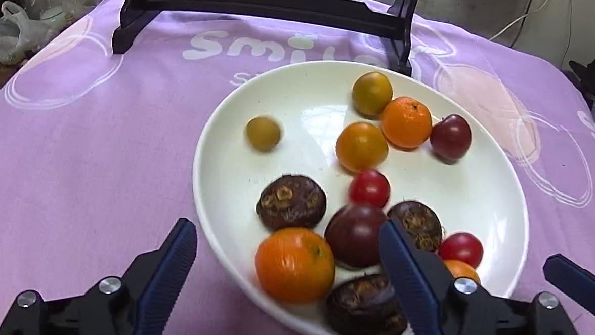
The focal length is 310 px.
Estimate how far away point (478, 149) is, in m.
0.25
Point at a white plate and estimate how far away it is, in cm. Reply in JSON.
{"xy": [475, 196], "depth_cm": 22.8}
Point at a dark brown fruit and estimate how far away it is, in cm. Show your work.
Position in the image: (292, 201)
Edge pixels: (256, 204), (325, 198)
Size in the image = √((325 - 256)² + (204 - 198)²) = 69 px
Actual size ≈ 4.2 cm
Distance = focal length × actual size / size in the image = 310 × 4.2 / 69 = 18.9 cm
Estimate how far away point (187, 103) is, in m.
0.27
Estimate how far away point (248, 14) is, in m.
0.36
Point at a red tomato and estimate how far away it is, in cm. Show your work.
Position in the image: (368, 187)
Edge pixels: (351, 183), (390, 191)
Size in the image = √((390 - 351)² + (191 - 183)²) = 40 px
Actual size ≈ 2.6 cm
Distance = focal length × actual size / size in the image = 310 × 2.6 / 40 = 20.1 cm
